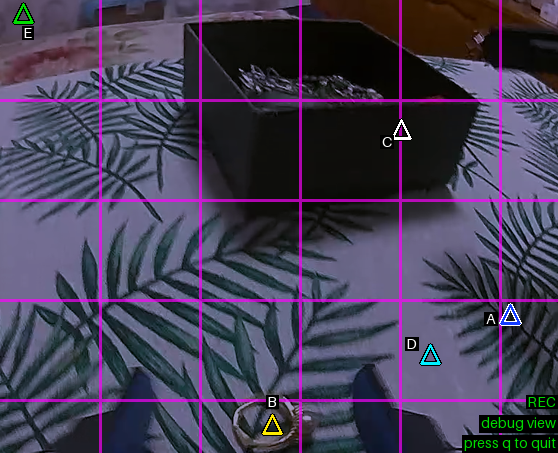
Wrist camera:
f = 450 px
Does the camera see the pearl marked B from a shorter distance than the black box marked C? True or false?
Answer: true
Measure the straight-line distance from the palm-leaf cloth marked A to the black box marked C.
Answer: approx. 4.0 in
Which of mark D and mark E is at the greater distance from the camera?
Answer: mark E
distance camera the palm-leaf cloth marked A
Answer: approx. 7.3 in
